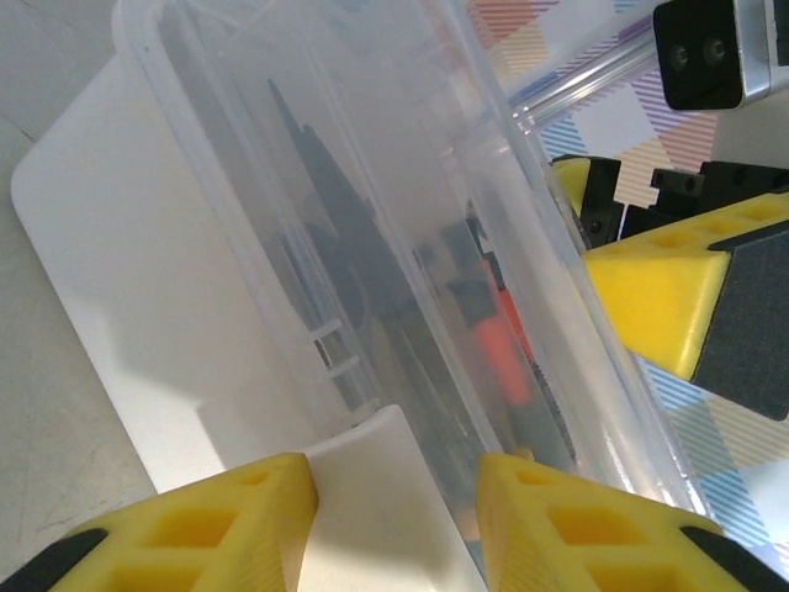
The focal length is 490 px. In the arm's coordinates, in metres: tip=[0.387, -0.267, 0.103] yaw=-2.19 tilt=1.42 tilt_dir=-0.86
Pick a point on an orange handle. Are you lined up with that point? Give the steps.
Orange handle: at (499, 352)
Where the gripper would land if lowered vertically: (391, 480)
Gap right in the picture ≈ 0.008 m
Gap up in the picture ≈ 0.027 m
Picture right, in the arm's axes = (cos(yaw), sin(yaw)) = (cos(-2.19), sin(-2.19)) = (-0.580, -0.814)
Picture up, in the arm's axes = (-sin(yaw), cos(yaw)) = (0.814, -0.580)
Move = gap right · picture right + gap up · picture up = 0.008 · (-0.580, -0.814) + 0.027 · (0.814, -0.580) = (0.017, -0.022) m
Target = tip + move = (0.387, -0.267) + (0.017, -0.022) = (0.404, -0.289) m
Length of the move = √(0.017² + (-0.022)²) = 0.028 m
Lined up (within 0.02 m)? 0.028 ≥ 0.02, so no
